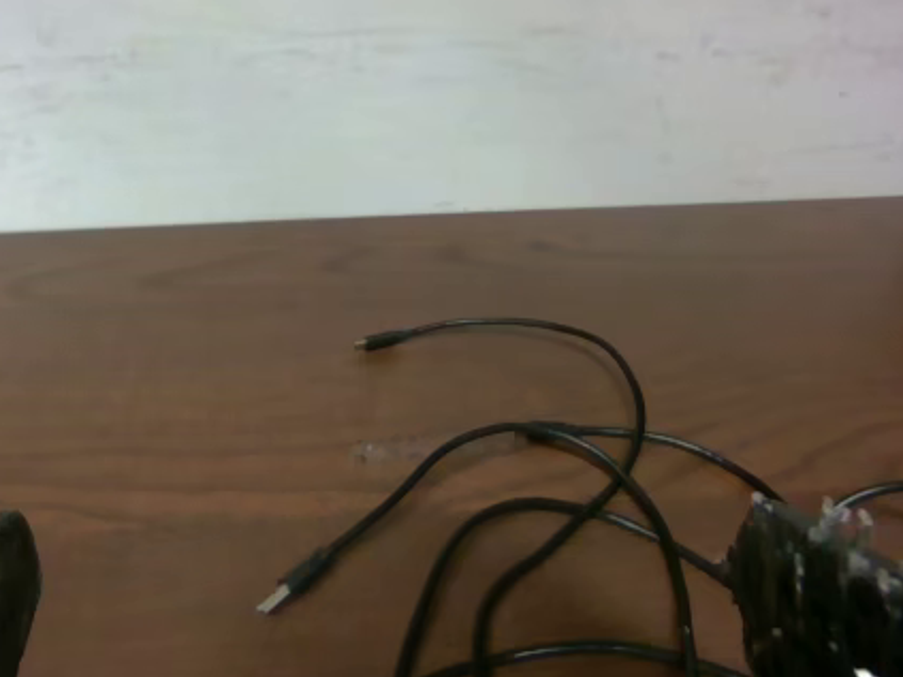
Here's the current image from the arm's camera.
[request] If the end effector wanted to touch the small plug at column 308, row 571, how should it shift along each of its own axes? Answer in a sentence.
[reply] The fingertips will meet the small plug at column 308, row 571 after a gripper-frame move of 2.8 cm to the left, 14.4 cm down and 15.1 cm forward.
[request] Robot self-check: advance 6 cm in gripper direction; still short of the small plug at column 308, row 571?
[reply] yes
